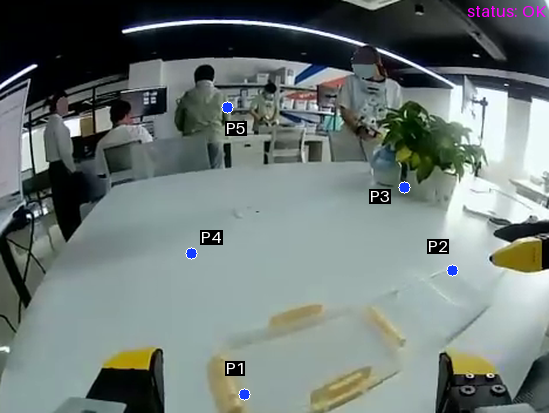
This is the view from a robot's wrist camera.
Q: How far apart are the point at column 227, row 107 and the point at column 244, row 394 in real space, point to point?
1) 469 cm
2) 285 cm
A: 2) 285 cm
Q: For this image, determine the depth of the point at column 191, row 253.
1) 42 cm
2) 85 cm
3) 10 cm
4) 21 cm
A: 1) 42 cm
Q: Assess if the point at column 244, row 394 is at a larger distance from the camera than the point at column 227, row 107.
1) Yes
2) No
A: 2) No
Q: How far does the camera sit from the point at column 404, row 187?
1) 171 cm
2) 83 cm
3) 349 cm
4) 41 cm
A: 2) 83 cm
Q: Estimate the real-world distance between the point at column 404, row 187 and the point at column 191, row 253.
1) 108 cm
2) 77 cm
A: 2) 77 cm
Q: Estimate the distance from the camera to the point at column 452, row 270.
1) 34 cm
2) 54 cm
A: 1) 34 cm
